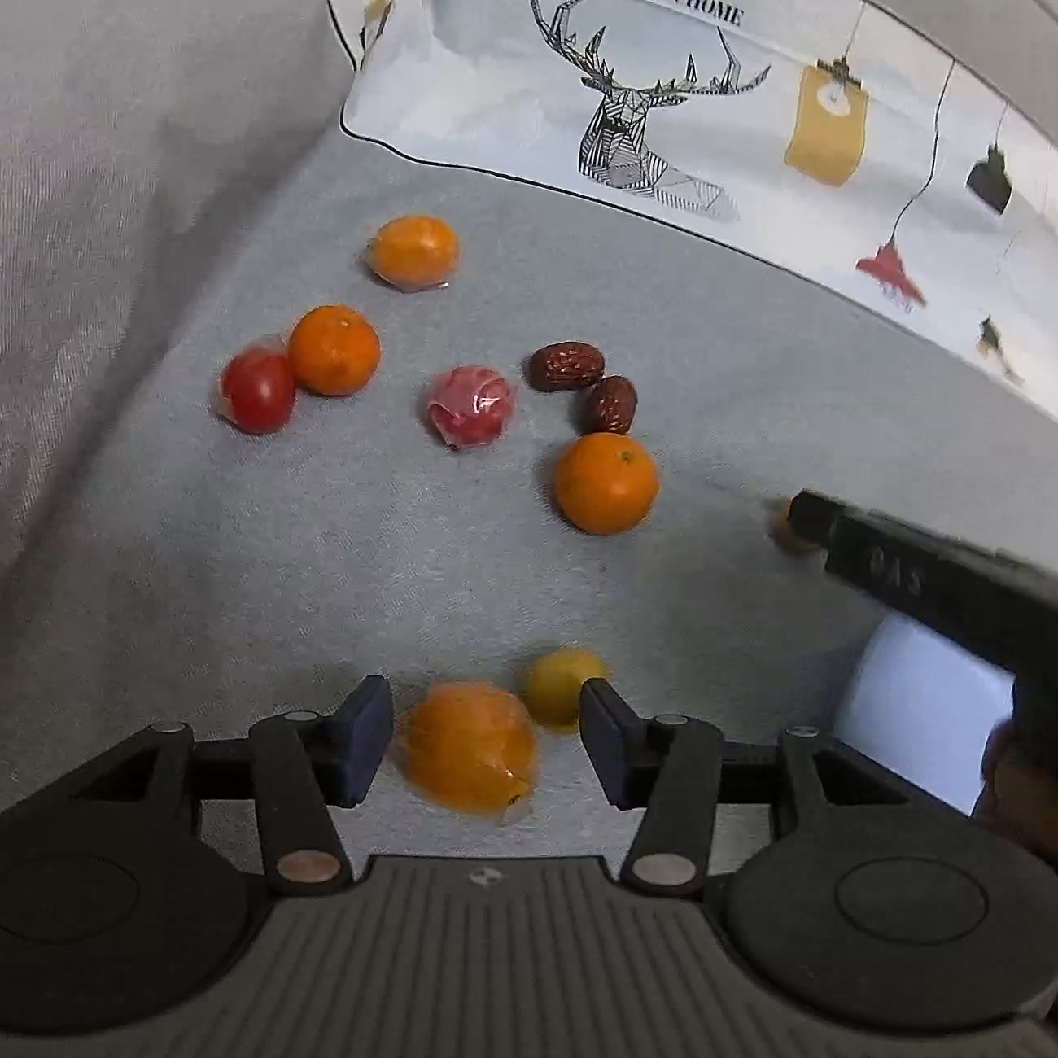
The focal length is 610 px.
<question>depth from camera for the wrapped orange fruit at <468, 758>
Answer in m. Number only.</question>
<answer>0.137</answer>
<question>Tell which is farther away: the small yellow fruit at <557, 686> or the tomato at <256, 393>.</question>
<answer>tomato</answer>
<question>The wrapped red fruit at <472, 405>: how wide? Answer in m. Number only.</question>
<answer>0.034</answer>
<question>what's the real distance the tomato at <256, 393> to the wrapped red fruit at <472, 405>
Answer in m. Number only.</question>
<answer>0.084</answer>
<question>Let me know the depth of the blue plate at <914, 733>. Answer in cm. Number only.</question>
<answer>21.7</answer>
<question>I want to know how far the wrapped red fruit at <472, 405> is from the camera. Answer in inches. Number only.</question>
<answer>8.9</answer>
